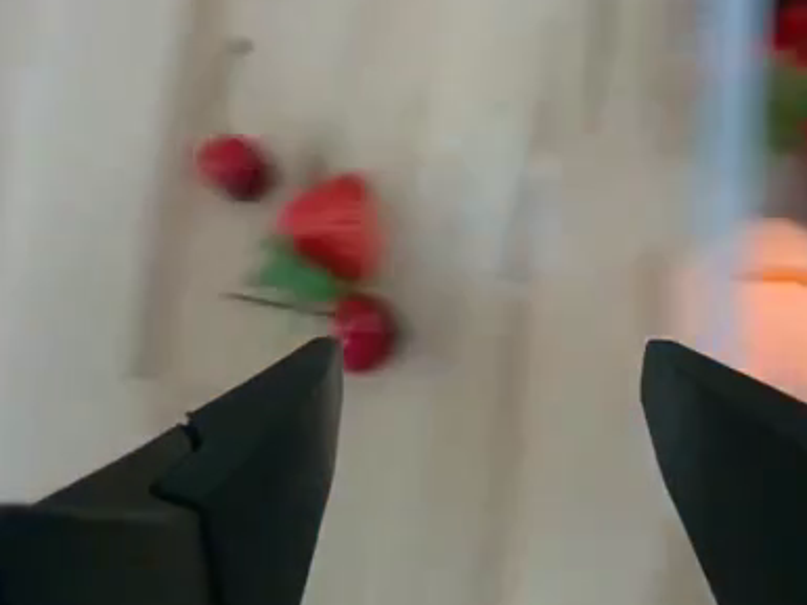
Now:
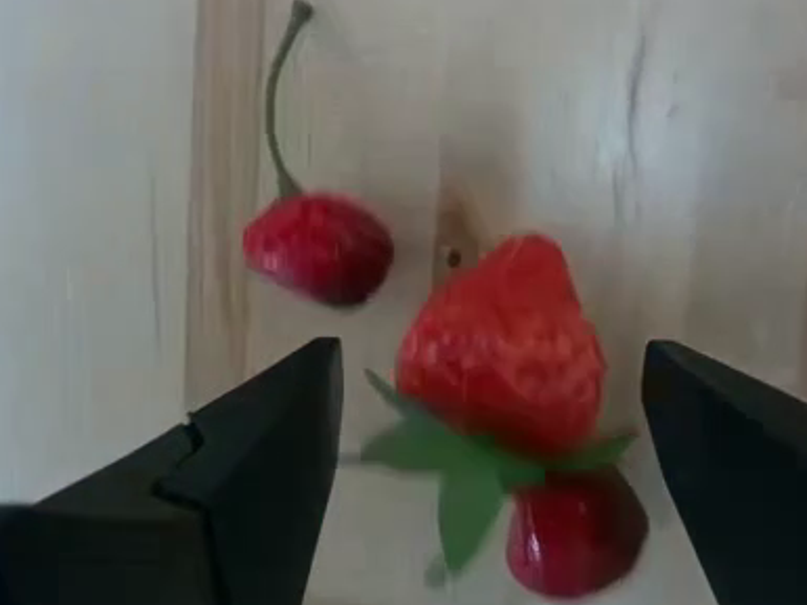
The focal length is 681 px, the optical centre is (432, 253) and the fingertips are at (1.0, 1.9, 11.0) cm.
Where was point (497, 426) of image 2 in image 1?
[326, 263]
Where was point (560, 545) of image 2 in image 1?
[357, 333]
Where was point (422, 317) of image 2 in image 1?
[289, 206]
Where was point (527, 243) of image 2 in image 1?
[349, 176]
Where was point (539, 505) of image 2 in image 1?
[345, 309]
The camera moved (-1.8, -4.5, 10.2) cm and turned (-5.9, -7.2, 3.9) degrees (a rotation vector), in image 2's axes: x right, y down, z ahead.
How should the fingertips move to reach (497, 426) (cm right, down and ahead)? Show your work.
Match in image 1: (326, 263)
Lens distortion: small
Without the rotation = (326, 263) rotated by (5.9, 7.2, -3.9) degrees = (411, 197)
Shift in y = 197 - 426 = -229 px
Pixels from centre = 197 - 253 = -56 px
Depth = (focal length * move down - pixels from centre * move ahead) / shift = (681 * (-4.5) - (-56) * 10.2) / (-229) = (-3064.5 - (-571.2)) / (-229) = -2493.3 / (-229) = 10.9 cm
Right of the camera = (x - centre x) * depth / focal length = (497 - 432) * 10.9 / 681 = 1.0 cm
Down from the camera = (y - centre y) * depth / focal length = (426 - 253) * 10.9 / 681 = 2.8 cm
Offset = (right, down, depth) - fingertips = (1.0, 2.8, 10.9) - (1.0, 1.9, 11.0) = (0.0, 0.9, -0.1) cm
Is that point where the fingertips would close? yes
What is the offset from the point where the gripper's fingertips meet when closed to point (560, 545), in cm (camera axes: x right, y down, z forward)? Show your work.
Match in image 1: (357, 333)
Lens distortion: small
Without the rotation = (357, 333) rotated by (5.9, 7.2, -3.9) degrees = (446, 264)
Shift in y = 264 - 545 = -281 px
Pixels from centre = 264 - 253 = 11 px
Depth = (focal length * move down - pixels from centre * move ahead) / shift = (681 * (-4.5) - 11 * 10.2) / (-281) = (-3064.5 - 112.2) / (-281) = -3176.7 / (-281) = 11.3 cm
Right of the camera = (x - centre x) * depth / focal length = (560 - 432) * 11.3 / 681 = 2.1 cm
Down from the camera = (y - centre y) * depth / focal length = (545 - 253) * 11.3 / 681 = 4.8 cm
Offset = (right, down, depth) - fingertips = (2.1, 4.8, 11.3) - (1.0, 1.9, 11.0) = (1.1, 2.9, 0.3) cm
Is that point where the fingertips would close? no
